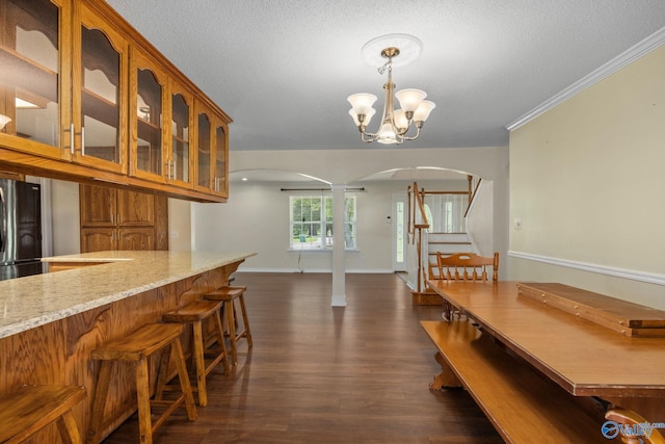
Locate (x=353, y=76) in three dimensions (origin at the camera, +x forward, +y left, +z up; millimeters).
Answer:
(2281, -151, 1034)

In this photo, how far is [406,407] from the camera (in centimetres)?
208

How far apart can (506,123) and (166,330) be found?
3.56 m

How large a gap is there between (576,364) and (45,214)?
5662 mm

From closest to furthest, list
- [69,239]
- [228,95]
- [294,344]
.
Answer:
[228,95]
[294,344]
[69,239]

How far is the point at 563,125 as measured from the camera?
2.69 m

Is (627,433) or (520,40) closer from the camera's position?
(627,433)

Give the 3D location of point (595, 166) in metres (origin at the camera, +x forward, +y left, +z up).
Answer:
(2.35, -1.92, 0.40)

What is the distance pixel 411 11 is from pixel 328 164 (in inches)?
120

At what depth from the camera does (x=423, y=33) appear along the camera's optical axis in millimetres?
1746

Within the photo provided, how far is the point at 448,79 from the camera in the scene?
232 cm

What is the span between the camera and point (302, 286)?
5.92 meters

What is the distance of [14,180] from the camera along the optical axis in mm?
3412

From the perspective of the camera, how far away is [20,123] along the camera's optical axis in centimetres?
124

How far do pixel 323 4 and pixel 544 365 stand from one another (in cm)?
176

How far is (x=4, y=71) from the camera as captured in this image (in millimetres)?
1203

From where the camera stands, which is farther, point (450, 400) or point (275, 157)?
point (275, 157)

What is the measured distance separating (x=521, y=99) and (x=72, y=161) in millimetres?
3156

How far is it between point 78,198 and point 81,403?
147 inches

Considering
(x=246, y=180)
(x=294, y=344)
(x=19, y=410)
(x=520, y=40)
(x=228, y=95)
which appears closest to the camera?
(x=19, y=410)

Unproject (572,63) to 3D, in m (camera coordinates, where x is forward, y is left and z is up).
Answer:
(2.13, -1.59, 1.05)

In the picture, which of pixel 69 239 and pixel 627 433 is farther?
pixel 69 239

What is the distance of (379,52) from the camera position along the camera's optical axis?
189 centimetres
